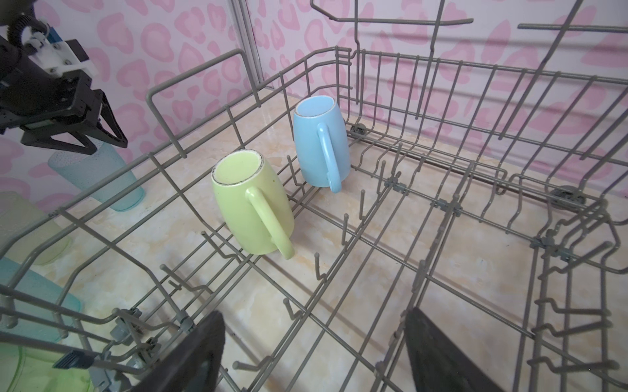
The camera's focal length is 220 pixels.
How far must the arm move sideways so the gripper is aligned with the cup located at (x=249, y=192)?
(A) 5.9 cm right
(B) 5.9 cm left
B

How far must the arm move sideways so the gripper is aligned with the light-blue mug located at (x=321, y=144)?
1.5 cm right

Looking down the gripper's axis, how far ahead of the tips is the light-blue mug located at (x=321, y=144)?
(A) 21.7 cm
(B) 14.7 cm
A

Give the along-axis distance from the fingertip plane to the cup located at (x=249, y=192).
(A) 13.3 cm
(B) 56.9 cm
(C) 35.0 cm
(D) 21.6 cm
A

